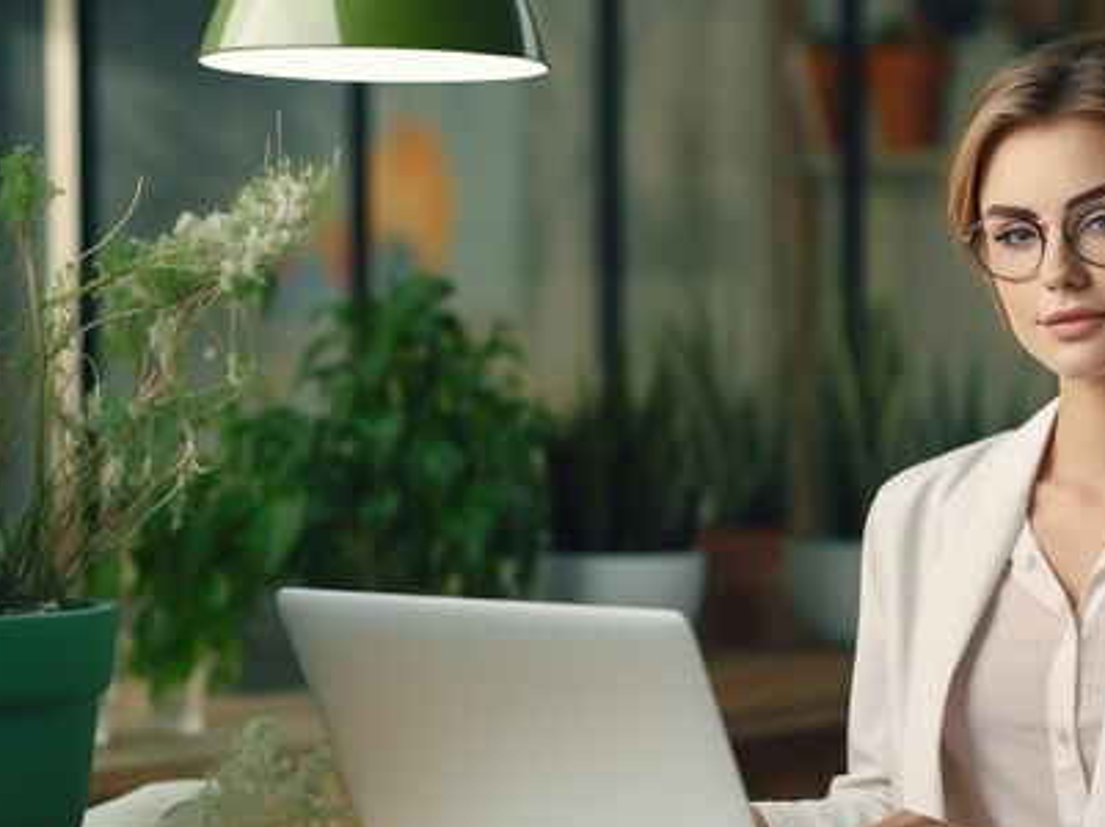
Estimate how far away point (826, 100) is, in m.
11.60
